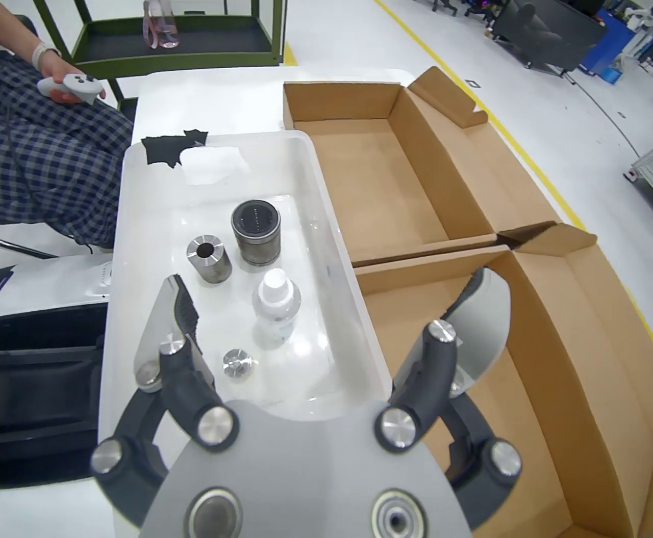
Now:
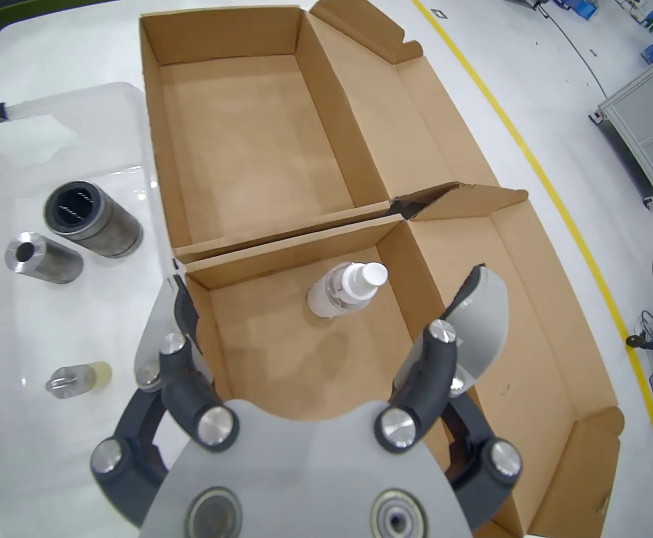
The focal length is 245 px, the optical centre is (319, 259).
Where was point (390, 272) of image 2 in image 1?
hidden
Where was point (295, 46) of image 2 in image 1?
[389, 112]
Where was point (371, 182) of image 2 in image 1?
[473, 219]
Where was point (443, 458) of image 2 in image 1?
[548, 479]
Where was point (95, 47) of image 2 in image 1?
[232, 102]
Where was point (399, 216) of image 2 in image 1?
[505, 246]
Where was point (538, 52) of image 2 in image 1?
[568, 116]
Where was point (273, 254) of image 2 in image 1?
[405, 270]
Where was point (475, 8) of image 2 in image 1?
[506, 79]
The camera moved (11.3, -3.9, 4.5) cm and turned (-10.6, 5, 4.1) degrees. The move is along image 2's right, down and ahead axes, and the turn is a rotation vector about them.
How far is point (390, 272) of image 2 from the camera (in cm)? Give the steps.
Same point in image 1: hidden, so can't triangulate
Depth by eye: about 29.8 cm
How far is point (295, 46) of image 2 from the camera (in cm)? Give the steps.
Same point in image 1: (389, 112)
Lens distortion: too large to triangulate
Depth by eye: about 36.6 cm
